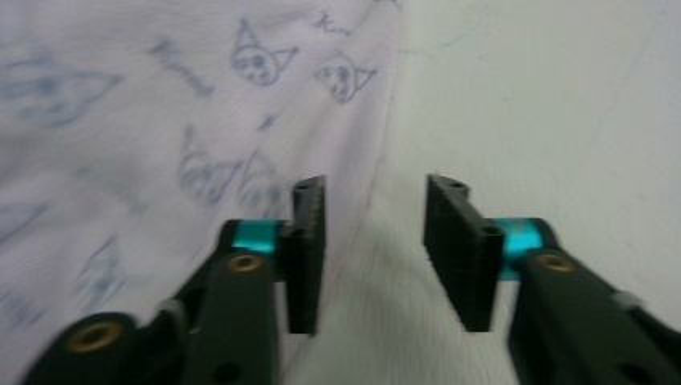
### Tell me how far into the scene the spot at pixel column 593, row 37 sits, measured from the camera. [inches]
6.4 inches

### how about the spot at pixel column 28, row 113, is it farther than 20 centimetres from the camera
no

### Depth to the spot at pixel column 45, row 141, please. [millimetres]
125 millimetres

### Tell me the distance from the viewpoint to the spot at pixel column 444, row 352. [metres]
0.115 metres

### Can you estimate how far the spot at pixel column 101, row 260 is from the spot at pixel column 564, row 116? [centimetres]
18.2 centimetres

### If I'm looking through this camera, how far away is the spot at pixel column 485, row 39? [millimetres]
165 millimetres

